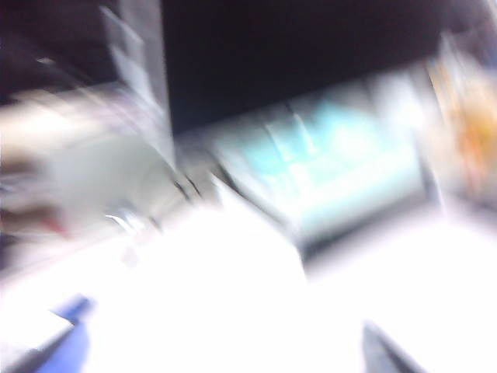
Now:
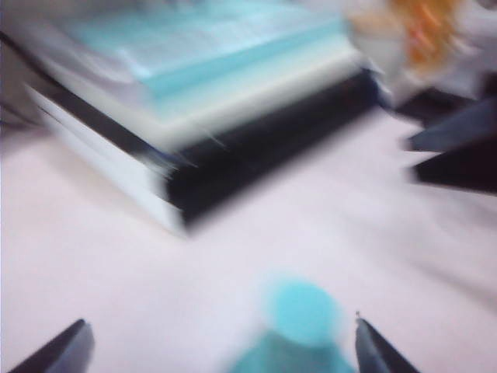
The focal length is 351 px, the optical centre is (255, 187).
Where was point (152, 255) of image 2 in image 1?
[289, 287]
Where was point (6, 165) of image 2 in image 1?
[194, 222]
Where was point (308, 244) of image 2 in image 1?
[378, 292]
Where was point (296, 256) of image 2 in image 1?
[371, 298]
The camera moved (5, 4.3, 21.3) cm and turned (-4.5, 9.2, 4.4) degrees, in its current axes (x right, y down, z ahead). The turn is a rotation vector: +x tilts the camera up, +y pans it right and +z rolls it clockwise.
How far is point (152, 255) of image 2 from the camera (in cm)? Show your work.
Match in image 1: (289, 287)
Lens distortion: small
Without the rotation = (289, 287) rotated by (4.5, -9.2, -4.4) degrees = (239, 257)
Disparity in x = 239 - 152 = 87 px
Pixels from centre = 239 - 255 = -16 px
Depth = (focal length * move right - pixels from centre * move ahead) / disparity = (351 * 5 - (-16) * 21.3) / 87 = (1755 - (-340.8)) / 87 = 2095.8 / 87 = 24.1 cm
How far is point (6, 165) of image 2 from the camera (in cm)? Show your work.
Match in image 1: (194, 222)
Lens distortion: small
Without the rotation = (194, 222) rotated by (4.5, -9.2, -4.4) degrees = (136, 202)
Disparity in x = 136 - 6 = 130 px
Pixels from centre = 136 - 255 = -119 px
Depth = (focal length * move right - pixels from centre * move ahead) / disparity = (351 * 5 - (-119) * 21.3) / 130 = (1755 - (-2534.7)) / 130 = 4289.7 / 130 = 33.0 cm
